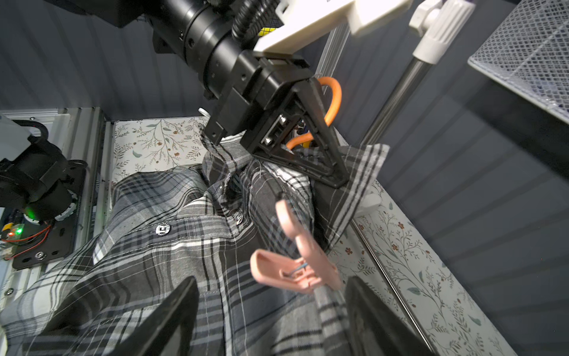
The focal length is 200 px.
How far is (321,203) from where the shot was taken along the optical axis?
0.558ft

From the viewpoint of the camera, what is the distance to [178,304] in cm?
7.0

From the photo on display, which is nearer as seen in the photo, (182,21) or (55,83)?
(182,21)

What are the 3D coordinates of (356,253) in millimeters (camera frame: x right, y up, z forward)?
(186, -169, 459)

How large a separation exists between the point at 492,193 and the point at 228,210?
1.732ft

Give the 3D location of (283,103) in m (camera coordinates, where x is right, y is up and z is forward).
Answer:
(0.005, 0.045, 0.135)

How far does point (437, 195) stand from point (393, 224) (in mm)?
123

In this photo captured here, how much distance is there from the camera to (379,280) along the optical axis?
430 mm

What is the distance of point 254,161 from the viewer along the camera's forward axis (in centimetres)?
18.1

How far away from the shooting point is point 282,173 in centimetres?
16.8

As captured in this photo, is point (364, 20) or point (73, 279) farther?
point (73, 279)

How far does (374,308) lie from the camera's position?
0.239 ft

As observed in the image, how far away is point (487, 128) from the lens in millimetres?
397

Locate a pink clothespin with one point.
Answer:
(296,262)

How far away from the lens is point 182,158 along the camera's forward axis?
523mm

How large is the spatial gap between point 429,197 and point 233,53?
1.911 ft

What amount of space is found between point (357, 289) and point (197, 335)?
6.9 cm

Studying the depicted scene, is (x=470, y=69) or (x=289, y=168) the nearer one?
(x=289, y=168)

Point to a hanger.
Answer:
[334, 95]
